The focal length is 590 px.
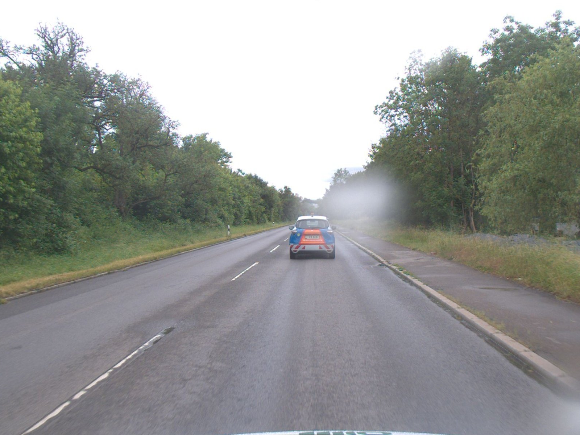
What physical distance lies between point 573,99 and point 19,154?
1795 cm

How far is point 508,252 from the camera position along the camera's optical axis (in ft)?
45.3

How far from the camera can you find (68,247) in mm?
23871

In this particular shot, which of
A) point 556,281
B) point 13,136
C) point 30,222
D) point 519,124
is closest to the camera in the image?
point 556,281

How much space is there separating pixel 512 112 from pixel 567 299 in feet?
30.6

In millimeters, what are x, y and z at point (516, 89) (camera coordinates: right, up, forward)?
(6910, 3724, 17551)

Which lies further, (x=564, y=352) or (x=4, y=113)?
(x=4, y=113)

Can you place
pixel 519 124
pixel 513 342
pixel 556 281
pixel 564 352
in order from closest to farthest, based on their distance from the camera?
1. pixel 564 352
2. pixel 513 342
3. pixel 556 281
4. pixel 519 124

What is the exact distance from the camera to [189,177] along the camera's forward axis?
40874mm

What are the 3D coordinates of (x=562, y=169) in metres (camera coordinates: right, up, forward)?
(7.79, 1.31, 16.45)

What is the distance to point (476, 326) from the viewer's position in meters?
8.12

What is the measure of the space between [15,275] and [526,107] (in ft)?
49.8

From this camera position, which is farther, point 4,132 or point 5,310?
point 4,132

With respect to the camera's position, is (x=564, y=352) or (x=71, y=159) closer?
(x=564, y=352)

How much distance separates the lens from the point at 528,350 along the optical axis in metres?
6.31

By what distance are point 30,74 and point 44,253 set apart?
28.0 feet

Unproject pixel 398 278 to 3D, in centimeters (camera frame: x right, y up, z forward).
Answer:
(273, -145, 1456)

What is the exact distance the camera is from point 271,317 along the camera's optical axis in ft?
29.4

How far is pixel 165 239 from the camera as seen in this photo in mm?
34479

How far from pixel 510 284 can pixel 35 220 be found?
57.3ft

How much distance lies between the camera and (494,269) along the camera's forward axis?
1428cm

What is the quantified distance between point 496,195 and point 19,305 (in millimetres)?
12260

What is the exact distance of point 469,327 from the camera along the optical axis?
8.07 m
